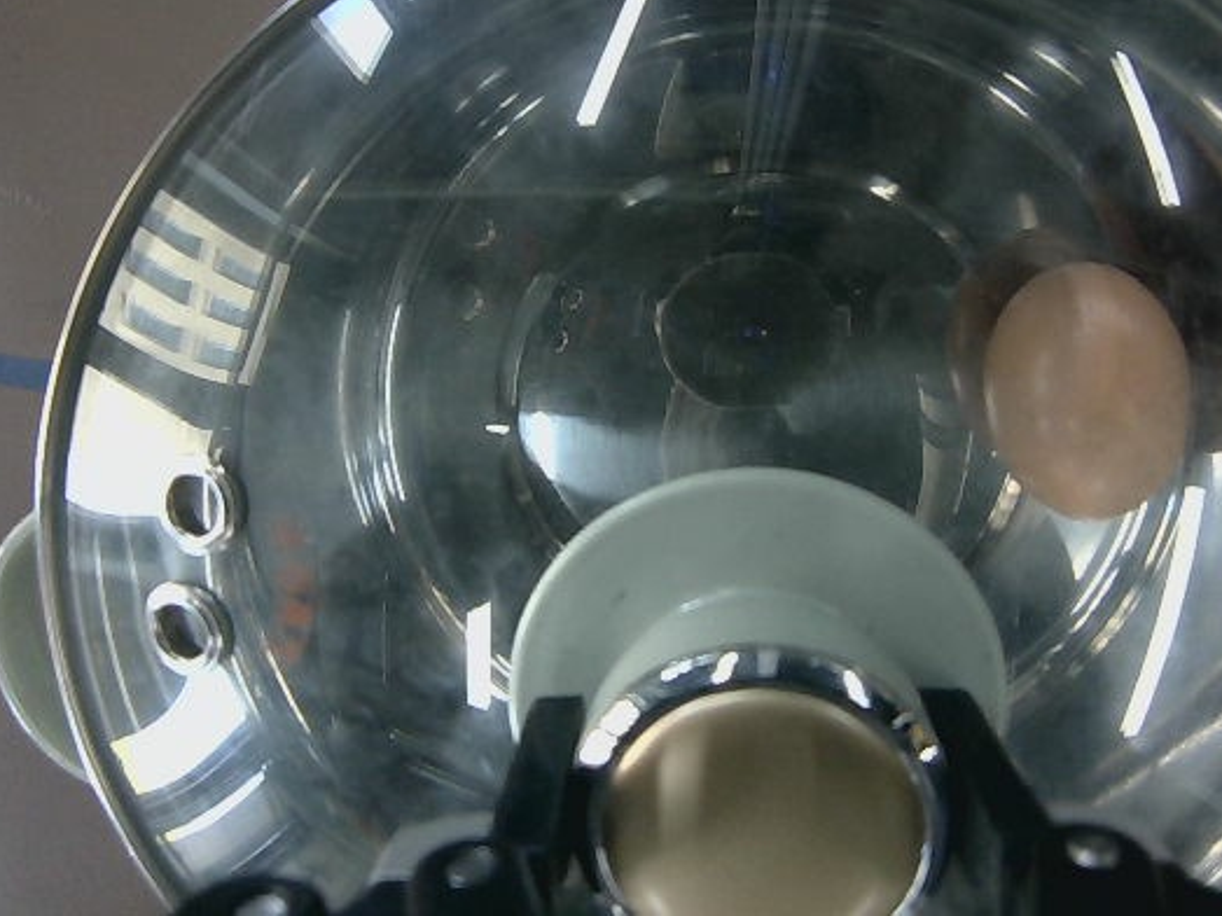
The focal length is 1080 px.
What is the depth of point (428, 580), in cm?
22.4
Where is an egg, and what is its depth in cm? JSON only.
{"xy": [1085, 365], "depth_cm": 22.2}
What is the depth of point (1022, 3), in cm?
18.9
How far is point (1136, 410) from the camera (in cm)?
22.0
